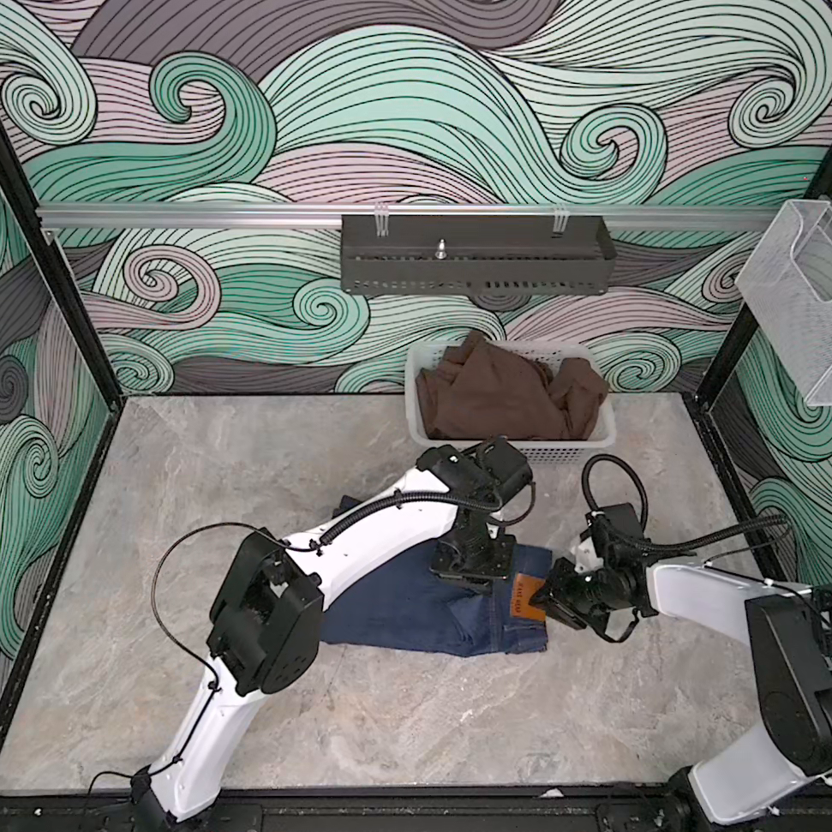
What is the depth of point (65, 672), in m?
0.886
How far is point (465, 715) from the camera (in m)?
0.851
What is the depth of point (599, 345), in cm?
121.7
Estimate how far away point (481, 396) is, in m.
1.132
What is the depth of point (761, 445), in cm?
112.4
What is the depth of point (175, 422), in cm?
121.0
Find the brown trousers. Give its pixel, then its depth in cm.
(480, 388), 113.5 cm
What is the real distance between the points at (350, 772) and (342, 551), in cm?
40.7
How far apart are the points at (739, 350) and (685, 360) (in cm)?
9.6
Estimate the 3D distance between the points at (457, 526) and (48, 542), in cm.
75.4
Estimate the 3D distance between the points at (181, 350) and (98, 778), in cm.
75.2
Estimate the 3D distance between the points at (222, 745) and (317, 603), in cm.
21.4
